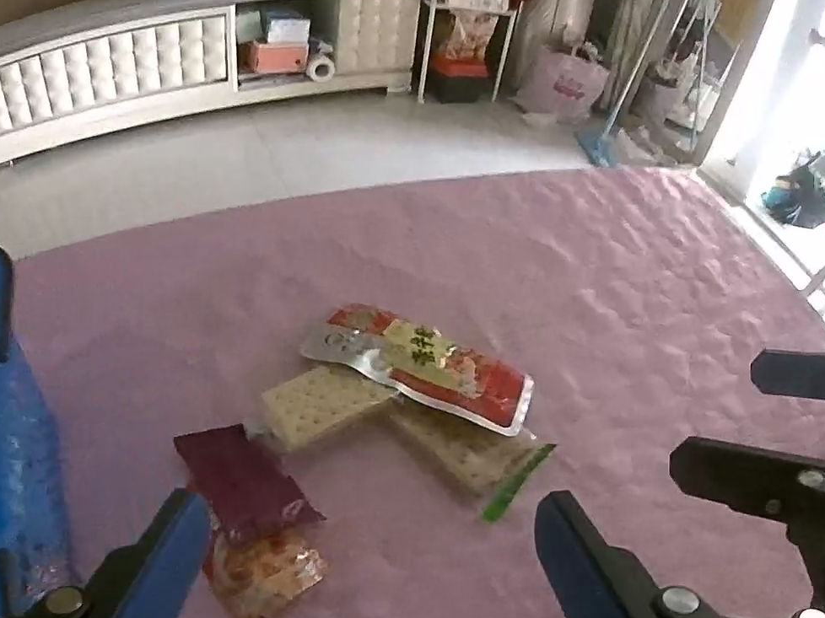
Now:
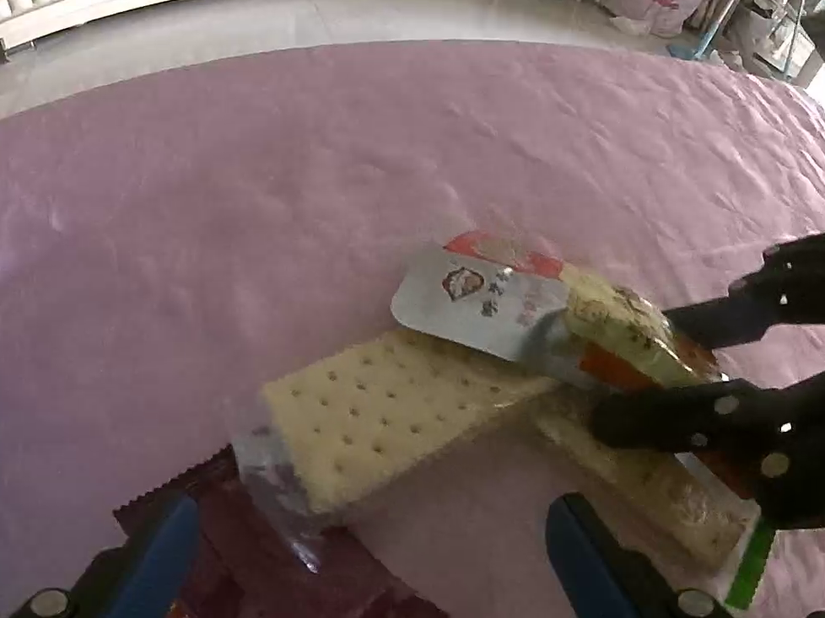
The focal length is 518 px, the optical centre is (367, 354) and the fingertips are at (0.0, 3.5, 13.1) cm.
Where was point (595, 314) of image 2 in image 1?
[391, 346]
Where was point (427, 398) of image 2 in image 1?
[339, 398]
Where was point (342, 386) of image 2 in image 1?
[299, 393]
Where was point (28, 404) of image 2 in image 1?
[103, 412]
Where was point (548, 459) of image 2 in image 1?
[393, 435]
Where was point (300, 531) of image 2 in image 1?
[280, 460]
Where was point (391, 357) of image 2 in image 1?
[323, 378]
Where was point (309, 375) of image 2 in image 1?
[283, 388]
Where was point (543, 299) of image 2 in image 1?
[372, 345]
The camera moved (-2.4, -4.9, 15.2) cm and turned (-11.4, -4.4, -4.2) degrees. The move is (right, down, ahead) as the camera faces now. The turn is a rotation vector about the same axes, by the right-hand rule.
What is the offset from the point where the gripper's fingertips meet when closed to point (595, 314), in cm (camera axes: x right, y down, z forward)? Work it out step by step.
Same point in image 1: (391, 346)
Lens distortion: too large to triangulate
Depth by eye ≈ 13.5 cm
Right of the camera ≈ 6.4 cm
Down from the camera ≈ -1.1 cm
Offset = (right, down, depth) − fingertips = (6.4, -1.1, 13.5) − (0.0, 3.5, 13.1) = (6.4, -4.6, 0.4) cm
Would the fingertips close on that exact spot? no
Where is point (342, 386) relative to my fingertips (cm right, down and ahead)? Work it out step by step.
Same point in image 1: (299, 393)
Lens distortion: small
With the camera's turn undone = (299, 393) rotated by (11.4, 4.4, 4.2) degrees = (340, 286)
Shift in y = 286 − 386 = -100 px
Pixels from centre = 286 − 354 = -68 px
Depth = (focal length × move down − pixels from centre × move ahead) ÷ shift = (518 × (-4.9) − (-68) × 15.2) ÷ (-100) = (-2538.2 − (-1033.6)) ÷ (-100) = -1504.6 ÷ (-100) = 15.0 cm
Right of the camera = (x − centre x) × depth ÷ focal length = (342 − 367) × 15.0 ÷ 518 = -0.7 cm
Down from the camera = (y − centre y) × depth ÷ focal length = (386 − 354) × 15.0 ÷ 518 = 0.9 cm
Offset = (right, down, depth) − fingertips = (-0.7, 0.9, 15.0) − (0.0, 3.5, 13.1) = (-0.7, -2.6, 1.9) cm
Would the fingertips close on that exact spot? no
